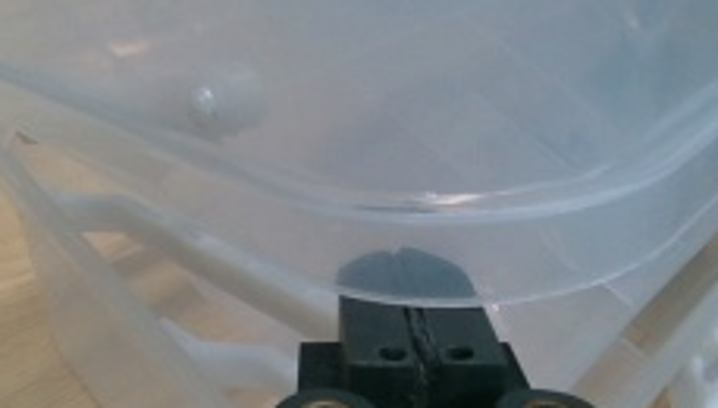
The photo places point (713, 359) at a depth of 21.3 cm.
Point (707, 393) and point (136, 384) sit about 18.2 cm from each other.
The estimated distance from point (543, 406) to point (713, 359) is 16.8 cm.
The estimated distance from point (95, 384) to point (54, 324) is 2.9 cm.
Relative to the camera, point (95, 384) sits at a depth of 23.3 cm.
Point (543, 406) and point (136, 384) differ in depth, and the closer of them is point (543, 406).
The estimated depth of point (707, 393) from the camera is 21.6 cm.
